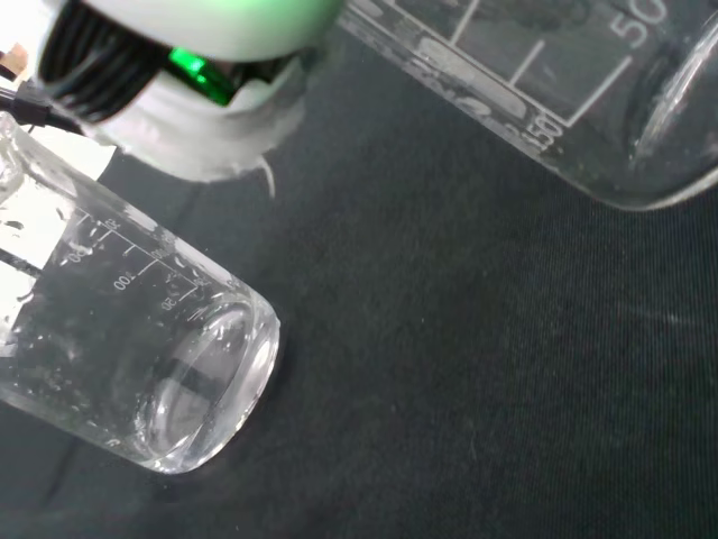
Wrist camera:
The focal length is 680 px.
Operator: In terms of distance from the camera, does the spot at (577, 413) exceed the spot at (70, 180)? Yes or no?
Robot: No.
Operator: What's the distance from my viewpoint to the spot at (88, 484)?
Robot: 0.259 m.
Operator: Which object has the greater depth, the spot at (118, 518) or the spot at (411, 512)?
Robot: The spot at (118, 518).
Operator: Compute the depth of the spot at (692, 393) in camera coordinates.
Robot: 0.113 m.
